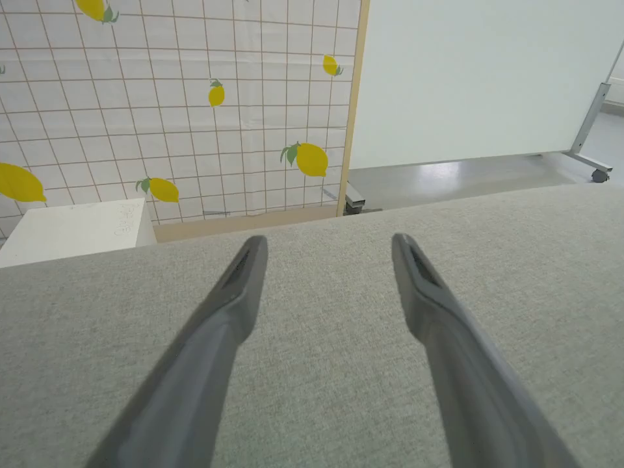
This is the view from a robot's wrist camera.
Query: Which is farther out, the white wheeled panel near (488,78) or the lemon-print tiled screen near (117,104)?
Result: The white wheeled panel.
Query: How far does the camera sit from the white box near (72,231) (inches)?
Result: It's 23.5 inches away.
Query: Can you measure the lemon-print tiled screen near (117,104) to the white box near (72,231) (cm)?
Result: Approximately 25.0 centimeters.
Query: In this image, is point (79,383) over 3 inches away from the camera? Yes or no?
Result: Yes.
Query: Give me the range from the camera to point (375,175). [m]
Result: Close to 1.171 meters.
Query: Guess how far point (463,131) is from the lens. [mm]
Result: That's 1100 millimeters.
